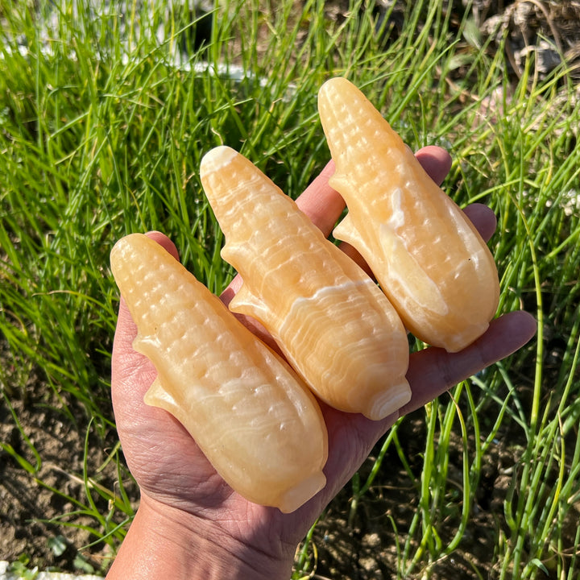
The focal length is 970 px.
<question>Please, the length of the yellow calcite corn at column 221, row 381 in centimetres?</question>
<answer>It comes to about 12.0 centimeters.</answer>
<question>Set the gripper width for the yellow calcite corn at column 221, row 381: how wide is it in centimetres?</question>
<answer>Somewhere near 4.3 centimeters.</answer>
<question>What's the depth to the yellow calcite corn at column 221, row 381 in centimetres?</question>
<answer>36.2 centimeters or so.</answer>
